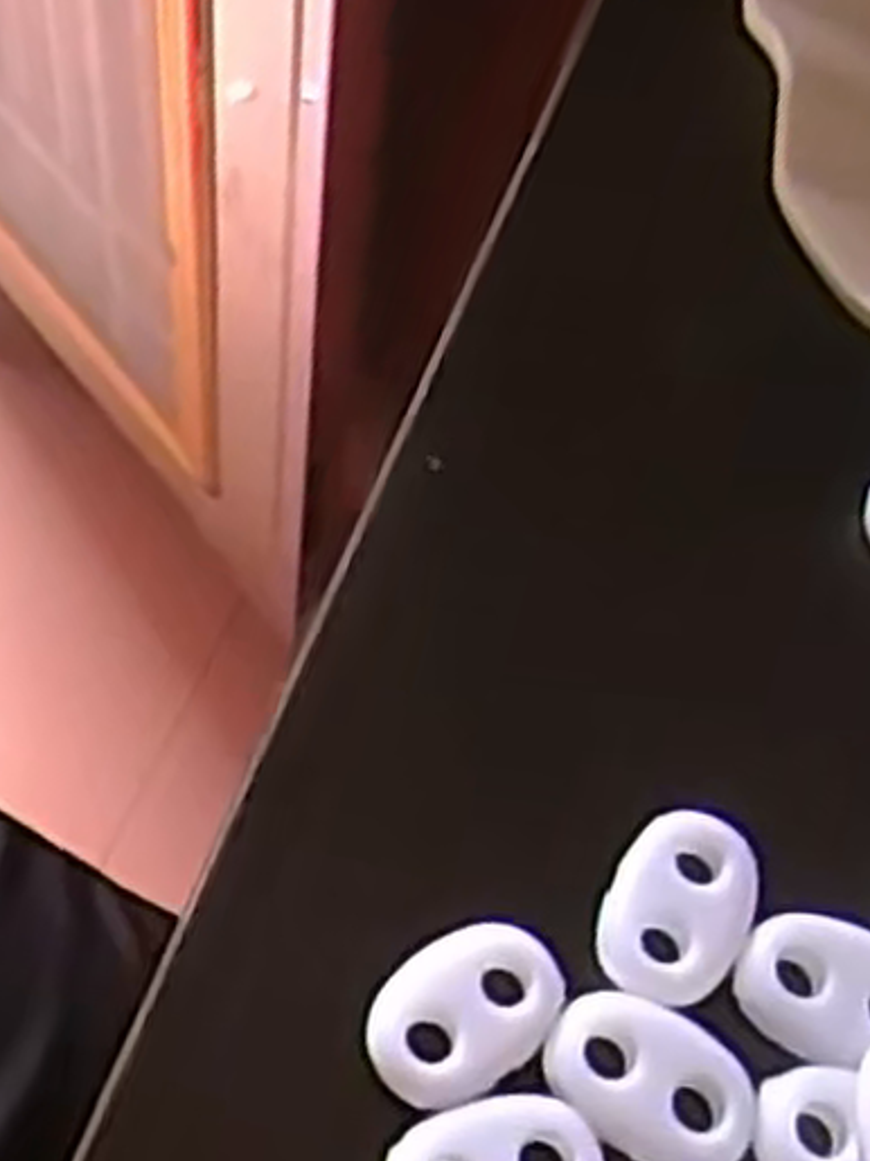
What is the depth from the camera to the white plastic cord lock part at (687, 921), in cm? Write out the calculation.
Edges: (714, 816), (646, 1000)
Physical size across the view: about 2.2 cm
Size in pixels = sqrt((714 - 646)^2 + (1000 - 816)^2) = 196 px
Focal length: about 1660 px
Distance from the camera = focal length * physical size / size in pixels = 1660 * 2.2 / 196 = 18.6 cm
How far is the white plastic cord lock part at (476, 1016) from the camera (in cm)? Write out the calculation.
Edges: (377, 1077), (548, 950)
Physical size across the view: about 2.3 cm
Size in pixels = sqrt((548 - 377)^2 + (1077 - 950)^2) = 213 px
Distance from the camera = focal length * physical size / size in pixels = 1660 * 2.3 / 213 = 17.9 cm
